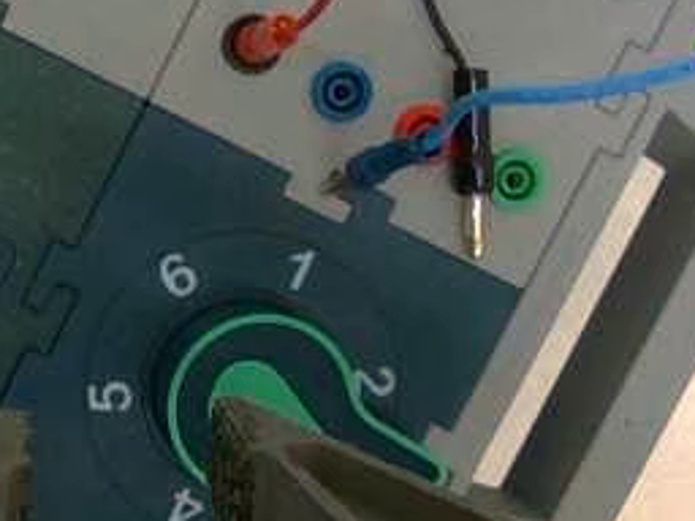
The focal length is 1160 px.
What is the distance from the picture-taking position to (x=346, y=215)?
0.28 m

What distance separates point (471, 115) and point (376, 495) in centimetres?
17.5

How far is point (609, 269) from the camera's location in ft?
1.09

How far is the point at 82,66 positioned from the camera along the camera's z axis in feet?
0.83

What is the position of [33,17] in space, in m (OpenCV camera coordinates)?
(-0.069, -0.055, 0.250)

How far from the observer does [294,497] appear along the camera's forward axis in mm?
111

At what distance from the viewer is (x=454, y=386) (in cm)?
28.6

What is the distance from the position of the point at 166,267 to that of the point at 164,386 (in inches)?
1.14

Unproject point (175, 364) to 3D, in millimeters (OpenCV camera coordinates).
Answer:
(-38, 23, 251)

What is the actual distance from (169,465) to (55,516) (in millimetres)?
29

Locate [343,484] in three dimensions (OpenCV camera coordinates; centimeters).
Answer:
(-0.1, 2.1, 11.3)

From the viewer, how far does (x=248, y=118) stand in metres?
0.27

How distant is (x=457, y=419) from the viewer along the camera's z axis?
28.7 centimetres

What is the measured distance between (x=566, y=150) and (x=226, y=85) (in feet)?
0.26

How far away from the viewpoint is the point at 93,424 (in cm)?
26.3

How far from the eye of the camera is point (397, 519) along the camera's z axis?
105 millimetres
